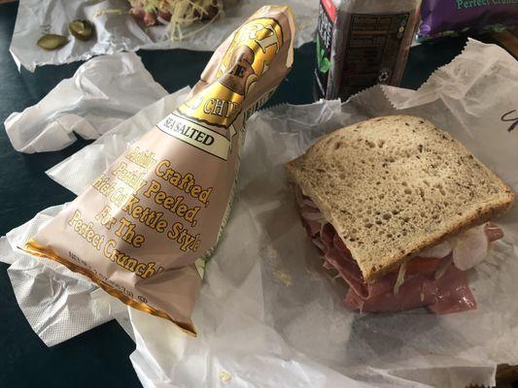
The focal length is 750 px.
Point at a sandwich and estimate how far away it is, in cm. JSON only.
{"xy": [398, 212], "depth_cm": 43.4}
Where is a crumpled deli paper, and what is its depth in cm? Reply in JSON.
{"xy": [86, 105], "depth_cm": 53.2}
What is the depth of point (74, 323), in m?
0.42
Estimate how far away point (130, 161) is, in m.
0.41
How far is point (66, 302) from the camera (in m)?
0.43
